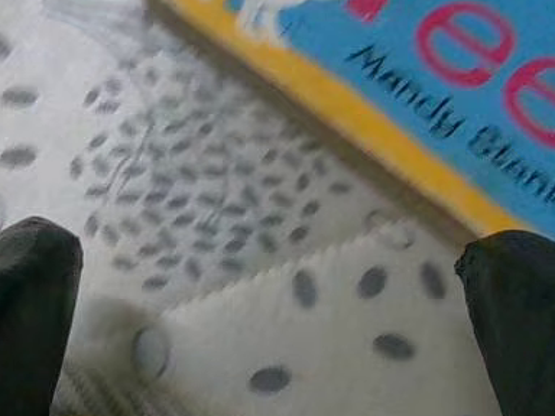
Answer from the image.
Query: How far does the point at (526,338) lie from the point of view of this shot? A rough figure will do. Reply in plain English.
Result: It's roughly 0.08 m from the lens.
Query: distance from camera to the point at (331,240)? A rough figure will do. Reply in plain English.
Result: The camera is 0.14 m from the point at (331,240).
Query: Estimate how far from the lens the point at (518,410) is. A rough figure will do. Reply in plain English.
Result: Around 0.09 m.
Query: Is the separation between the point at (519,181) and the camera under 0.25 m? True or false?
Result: True
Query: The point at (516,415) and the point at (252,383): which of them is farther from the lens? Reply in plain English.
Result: It would be the point at (252,383).
